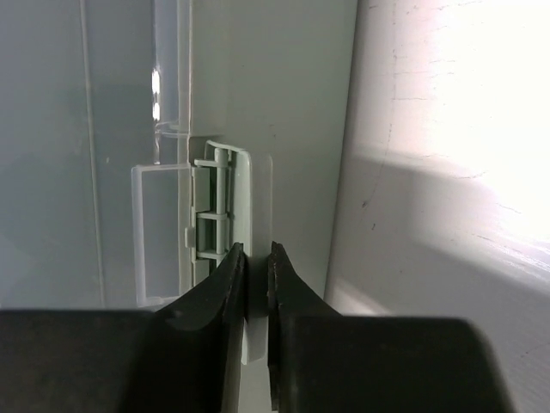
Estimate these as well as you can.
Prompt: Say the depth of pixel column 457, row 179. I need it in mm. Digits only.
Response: 152

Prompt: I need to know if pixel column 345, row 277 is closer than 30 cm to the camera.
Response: yes

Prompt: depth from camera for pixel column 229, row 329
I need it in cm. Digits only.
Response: 6.6

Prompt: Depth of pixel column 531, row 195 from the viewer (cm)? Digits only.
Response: 12.7

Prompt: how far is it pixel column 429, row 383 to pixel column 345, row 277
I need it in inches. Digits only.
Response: 7.9

